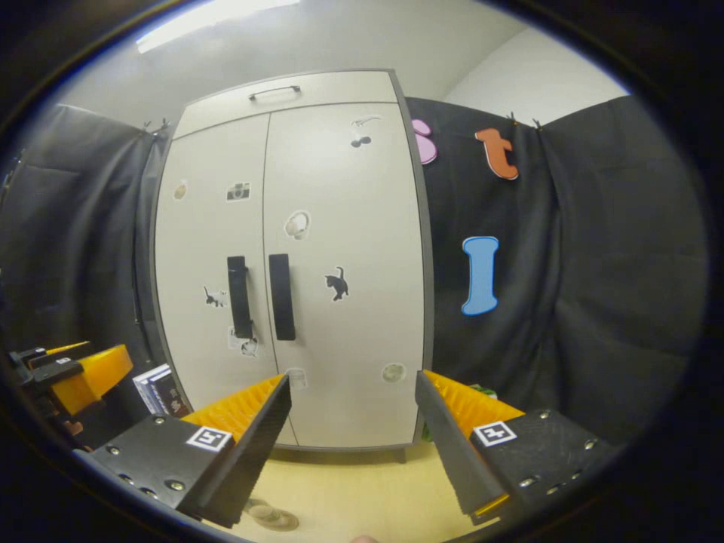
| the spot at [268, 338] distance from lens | 37 centimetres |
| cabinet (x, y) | [291, 264] |
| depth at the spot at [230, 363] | 36 centimetres |
